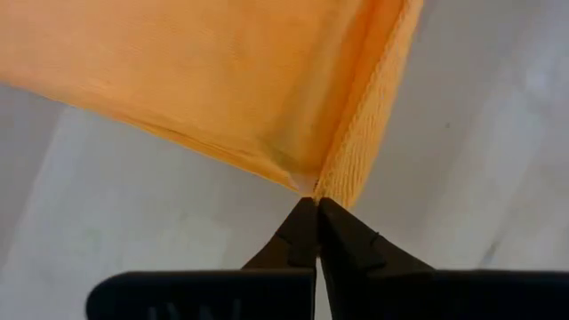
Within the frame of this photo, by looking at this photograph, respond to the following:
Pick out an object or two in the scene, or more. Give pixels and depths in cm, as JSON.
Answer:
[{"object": "orange towel", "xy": [313, 183], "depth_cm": 15.0}]

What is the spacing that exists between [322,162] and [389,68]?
57mm

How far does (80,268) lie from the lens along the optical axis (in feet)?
0.465

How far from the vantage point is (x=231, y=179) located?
0.145 metres

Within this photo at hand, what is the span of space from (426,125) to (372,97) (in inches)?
1.48

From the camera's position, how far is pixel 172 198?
14.3 cm

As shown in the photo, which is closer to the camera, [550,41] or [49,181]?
[49,181]

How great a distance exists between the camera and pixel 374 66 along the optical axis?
14.1cm

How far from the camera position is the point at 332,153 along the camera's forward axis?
14.7cm

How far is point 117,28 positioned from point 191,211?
90 millimetres

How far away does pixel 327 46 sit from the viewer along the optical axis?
140 mm

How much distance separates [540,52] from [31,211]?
0.275 meters

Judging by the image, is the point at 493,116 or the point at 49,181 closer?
the point at 49,181

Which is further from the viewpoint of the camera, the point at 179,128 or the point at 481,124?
the point at 481,124

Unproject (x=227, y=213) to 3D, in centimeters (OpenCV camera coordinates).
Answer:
(-3.1, 2.6, 14.8)

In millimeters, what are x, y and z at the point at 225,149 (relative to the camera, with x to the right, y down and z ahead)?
(-30, -6, 142)

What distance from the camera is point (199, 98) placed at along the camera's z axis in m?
0.136

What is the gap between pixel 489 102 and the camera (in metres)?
0.157
